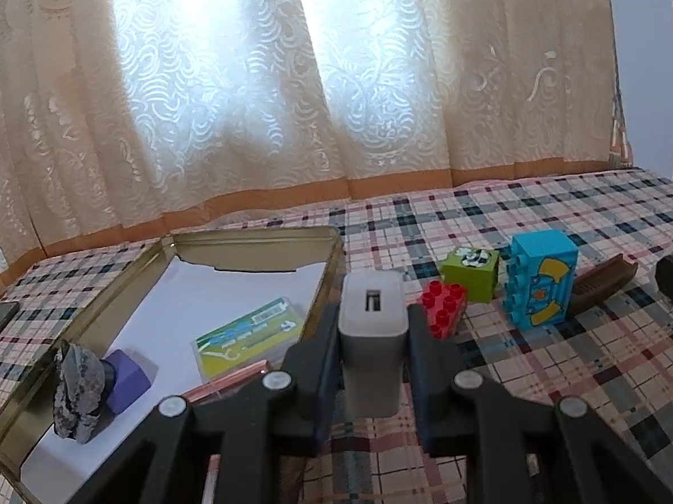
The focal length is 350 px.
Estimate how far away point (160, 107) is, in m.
0.376
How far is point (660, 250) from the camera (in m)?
0.274
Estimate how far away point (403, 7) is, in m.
0.361
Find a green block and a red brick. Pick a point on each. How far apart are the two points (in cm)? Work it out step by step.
Green block: pixel (469, 273), depth ≈ 25.4 cm
Red brick: pixel (443, 308), depth ≈ 23.3 cm
Difference across the image ≈ 3.2 cm
Depth difference = 25.4 − 23.3 = 2.1 cm
Distance = √(difference across the image² + depth difference²) = √(3.2² + 2.1²) = 3.8 cm
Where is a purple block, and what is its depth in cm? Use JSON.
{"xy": [124, 380], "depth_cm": 17.3}
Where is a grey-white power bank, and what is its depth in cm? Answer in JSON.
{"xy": [370, 339], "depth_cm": 10.3}
